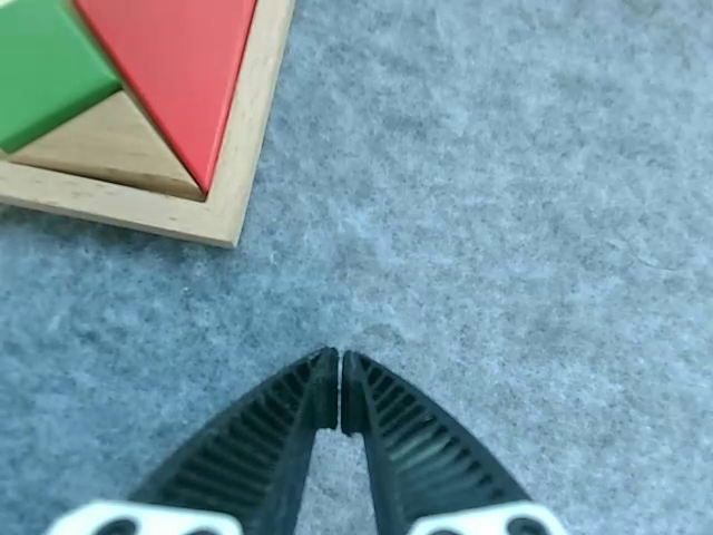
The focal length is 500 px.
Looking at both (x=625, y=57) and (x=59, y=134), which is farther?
(x=625, y=57)

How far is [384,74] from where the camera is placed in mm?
161

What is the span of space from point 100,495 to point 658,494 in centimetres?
15.3

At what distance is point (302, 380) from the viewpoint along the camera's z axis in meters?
0.114

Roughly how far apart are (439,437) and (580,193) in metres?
0.104

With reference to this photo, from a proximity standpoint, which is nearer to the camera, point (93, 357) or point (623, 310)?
point (93, 357)

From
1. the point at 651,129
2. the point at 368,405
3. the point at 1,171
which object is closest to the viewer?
the point at 368,405

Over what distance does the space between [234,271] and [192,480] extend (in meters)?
0.068

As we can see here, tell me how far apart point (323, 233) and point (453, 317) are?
0.046 m

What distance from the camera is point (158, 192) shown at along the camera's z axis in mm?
137

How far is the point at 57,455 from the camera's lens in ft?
0.411

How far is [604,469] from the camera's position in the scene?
0.478 ft

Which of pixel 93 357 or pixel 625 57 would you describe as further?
pixel 625 57

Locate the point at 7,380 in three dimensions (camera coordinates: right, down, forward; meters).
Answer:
(-0.092, 0.028, 0.127)

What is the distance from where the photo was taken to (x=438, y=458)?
0.088m

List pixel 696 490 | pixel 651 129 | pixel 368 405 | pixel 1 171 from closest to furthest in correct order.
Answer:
pixel 368 405 < pixel 1 171 < pixel 696 490 < pixel 651 129

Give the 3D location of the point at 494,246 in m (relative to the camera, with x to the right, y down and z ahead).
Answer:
(0.038, -0.006, 0.154)

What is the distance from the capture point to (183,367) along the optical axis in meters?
0.134

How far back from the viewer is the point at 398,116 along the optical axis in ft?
0.520

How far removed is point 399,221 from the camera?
5.95 inches

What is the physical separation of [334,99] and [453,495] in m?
0.119

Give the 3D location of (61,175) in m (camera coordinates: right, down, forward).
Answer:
(-0.079, -0.024, 0.130)

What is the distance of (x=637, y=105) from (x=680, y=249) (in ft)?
0.167
